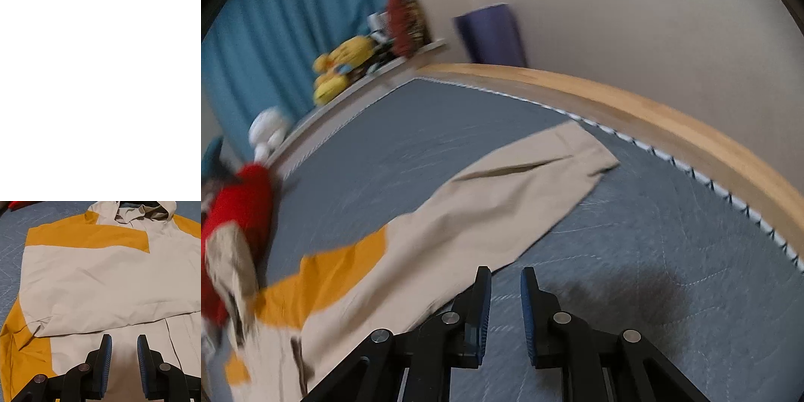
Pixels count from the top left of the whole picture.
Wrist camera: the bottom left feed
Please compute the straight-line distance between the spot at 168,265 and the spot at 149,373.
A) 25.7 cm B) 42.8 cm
A)
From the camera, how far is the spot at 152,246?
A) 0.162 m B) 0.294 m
B)
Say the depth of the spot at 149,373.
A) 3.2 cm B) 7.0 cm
B)
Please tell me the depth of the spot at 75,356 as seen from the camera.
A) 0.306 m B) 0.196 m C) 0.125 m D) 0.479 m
B)
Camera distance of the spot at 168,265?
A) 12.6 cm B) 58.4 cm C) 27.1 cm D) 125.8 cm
C)
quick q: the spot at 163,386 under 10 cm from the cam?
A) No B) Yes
B)
